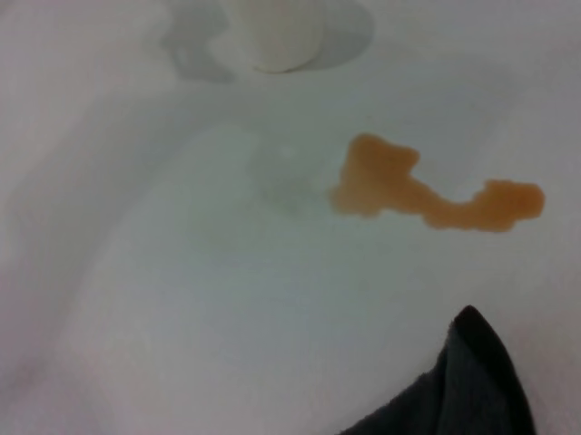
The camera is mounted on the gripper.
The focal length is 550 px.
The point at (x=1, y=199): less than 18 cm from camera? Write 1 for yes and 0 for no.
0
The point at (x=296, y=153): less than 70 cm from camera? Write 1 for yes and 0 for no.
1
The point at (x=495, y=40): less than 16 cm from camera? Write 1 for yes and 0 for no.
0
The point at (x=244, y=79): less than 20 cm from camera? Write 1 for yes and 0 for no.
0
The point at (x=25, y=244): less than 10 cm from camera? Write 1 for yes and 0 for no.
0
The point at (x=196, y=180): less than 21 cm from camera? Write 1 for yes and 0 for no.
0
